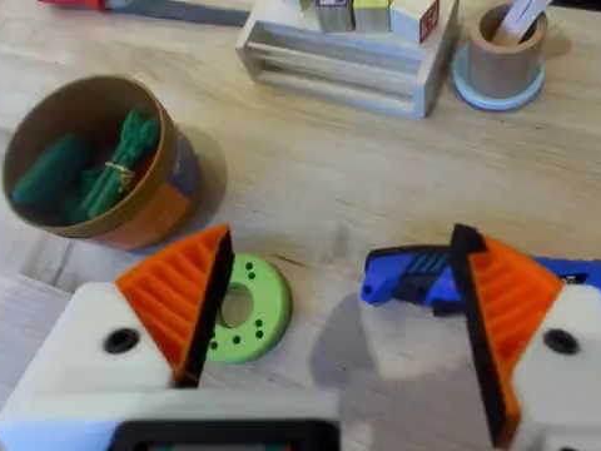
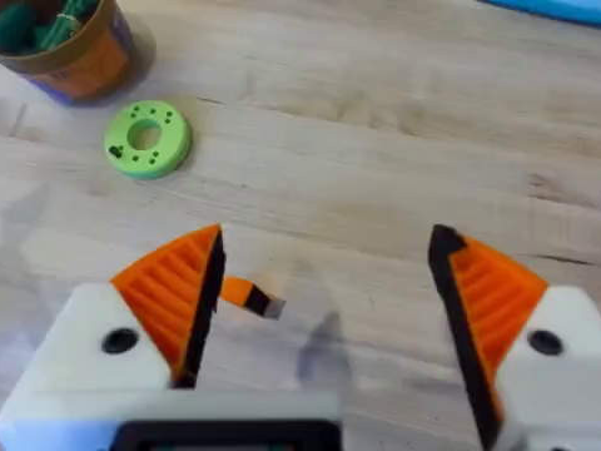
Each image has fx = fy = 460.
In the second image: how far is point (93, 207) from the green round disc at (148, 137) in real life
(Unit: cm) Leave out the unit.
9.4
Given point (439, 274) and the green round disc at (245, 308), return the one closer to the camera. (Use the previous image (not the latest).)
point (439, 274)
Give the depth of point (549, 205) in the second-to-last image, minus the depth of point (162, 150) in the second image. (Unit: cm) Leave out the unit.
-11.9
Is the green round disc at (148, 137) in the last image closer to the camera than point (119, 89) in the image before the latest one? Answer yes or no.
no
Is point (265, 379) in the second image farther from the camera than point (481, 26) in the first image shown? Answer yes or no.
yes
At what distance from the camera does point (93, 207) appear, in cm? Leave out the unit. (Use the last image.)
49.6
